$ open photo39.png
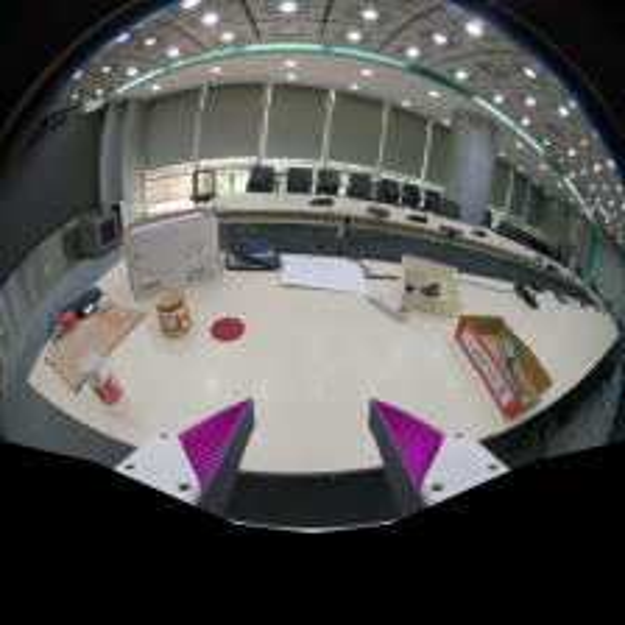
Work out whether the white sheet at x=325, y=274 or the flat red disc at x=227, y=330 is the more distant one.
That would be the white sheet.
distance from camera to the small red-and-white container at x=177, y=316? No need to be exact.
0.5 m from the camera.
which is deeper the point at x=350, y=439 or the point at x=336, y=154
It would be the point at x=336, y=154.
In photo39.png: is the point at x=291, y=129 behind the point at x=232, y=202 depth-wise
Yes.
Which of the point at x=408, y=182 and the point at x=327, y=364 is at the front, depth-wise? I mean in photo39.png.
Closer: the point at x=327, y=364
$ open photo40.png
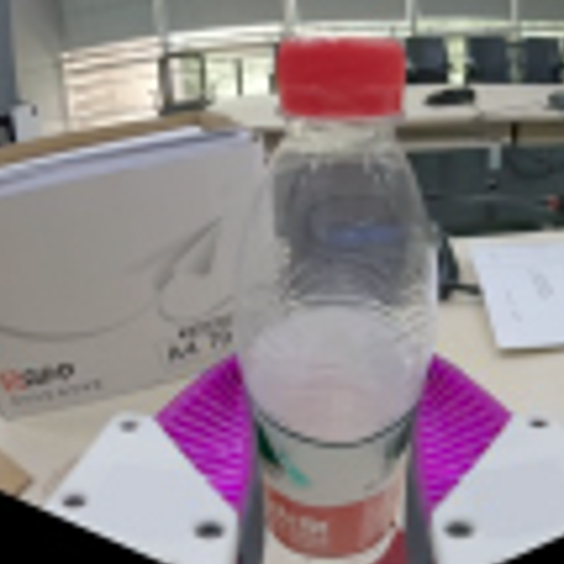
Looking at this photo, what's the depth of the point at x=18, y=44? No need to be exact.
It's about 3.5 m away.
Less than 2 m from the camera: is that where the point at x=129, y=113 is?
No.
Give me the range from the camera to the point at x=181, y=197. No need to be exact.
0.4 m or so.
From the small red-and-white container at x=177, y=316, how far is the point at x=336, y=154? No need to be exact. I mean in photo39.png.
Somewhere around 5.4 m.
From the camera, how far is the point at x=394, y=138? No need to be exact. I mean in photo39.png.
Roughly 4.5 m.
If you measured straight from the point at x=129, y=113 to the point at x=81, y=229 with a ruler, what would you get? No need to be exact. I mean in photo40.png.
Just about 4.9 m.
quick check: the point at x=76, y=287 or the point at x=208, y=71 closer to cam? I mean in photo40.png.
the point at x=76, y=287
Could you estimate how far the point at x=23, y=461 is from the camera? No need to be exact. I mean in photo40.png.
Roughly 0.3 m from the viewpoint.
